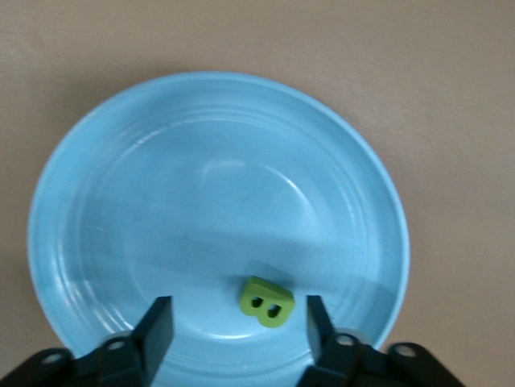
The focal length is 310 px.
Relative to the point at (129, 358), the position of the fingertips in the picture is higher.
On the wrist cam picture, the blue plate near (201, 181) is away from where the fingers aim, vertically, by 66 mm up.
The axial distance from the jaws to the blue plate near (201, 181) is 15 mm.
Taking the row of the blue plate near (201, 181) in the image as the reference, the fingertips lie below it.
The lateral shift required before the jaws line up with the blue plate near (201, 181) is 21 mm left.
